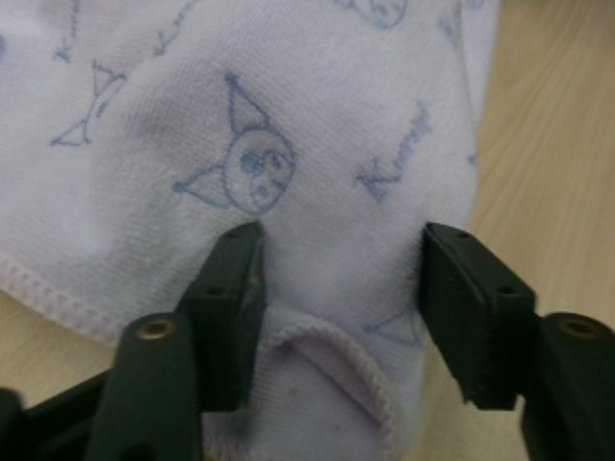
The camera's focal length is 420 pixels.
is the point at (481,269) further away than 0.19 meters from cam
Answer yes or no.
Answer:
no
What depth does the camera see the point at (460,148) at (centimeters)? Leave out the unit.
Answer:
12.7
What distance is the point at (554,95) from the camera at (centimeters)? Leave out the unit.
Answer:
17.5
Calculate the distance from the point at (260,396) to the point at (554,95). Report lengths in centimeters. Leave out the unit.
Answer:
17.0
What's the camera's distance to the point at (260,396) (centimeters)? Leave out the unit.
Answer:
9.1
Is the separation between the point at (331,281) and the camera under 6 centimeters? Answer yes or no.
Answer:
no
